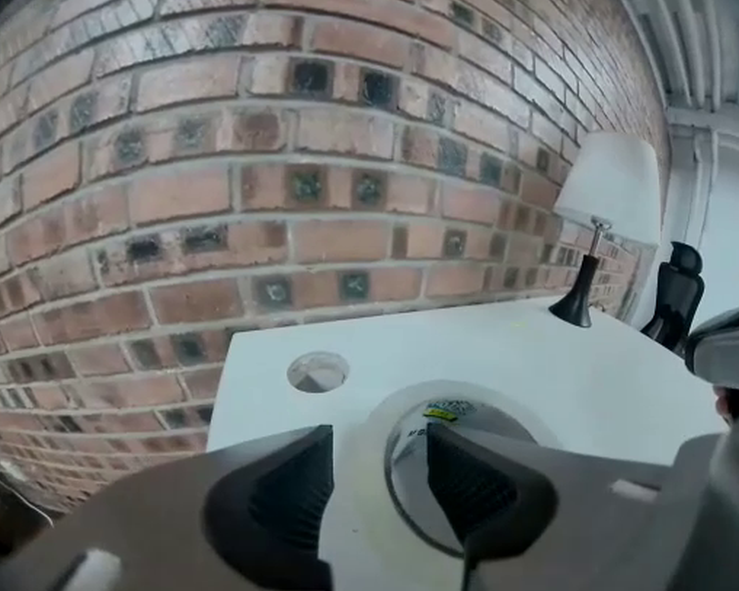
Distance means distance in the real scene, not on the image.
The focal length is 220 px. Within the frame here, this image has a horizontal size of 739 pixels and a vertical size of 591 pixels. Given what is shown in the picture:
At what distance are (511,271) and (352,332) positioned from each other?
33.3 cm

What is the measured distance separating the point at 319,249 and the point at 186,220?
14.5cm

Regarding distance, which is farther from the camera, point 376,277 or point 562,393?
point 376,277

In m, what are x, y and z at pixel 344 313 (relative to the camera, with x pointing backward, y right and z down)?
(-0.289, -0.034, 0.024)

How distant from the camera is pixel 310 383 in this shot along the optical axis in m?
0.18

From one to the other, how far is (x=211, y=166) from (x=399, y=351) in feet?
0.90

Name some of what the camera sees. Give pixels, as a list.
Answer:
- roll [477,415]

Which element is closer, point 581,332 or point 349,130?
point 349,130

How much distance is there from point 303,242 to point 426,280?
0.591 feet

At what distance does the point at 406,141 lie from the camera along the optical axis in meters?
0.23

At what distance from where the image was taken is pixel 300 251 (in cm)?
24.2

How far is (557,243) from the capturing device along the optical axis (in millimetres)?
411

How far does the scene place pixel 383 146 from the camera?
229mm

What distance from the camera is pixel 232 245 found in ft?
0.70

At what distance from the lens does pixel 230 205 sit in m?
0.20

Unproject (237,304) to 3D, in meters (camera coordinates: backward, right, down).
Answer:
(-0.237, -0.153, 0.009)

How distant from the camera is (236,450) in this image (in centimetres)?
5.7

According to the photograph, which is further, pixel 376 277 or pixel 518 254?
pixel 518 254
